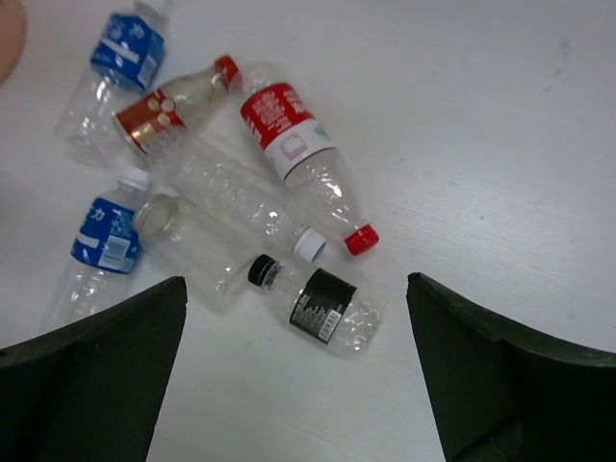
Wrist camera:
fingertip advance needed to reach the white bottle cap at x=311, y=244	146 mm
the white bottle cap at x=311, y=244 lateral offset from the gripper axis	7 mm to the right
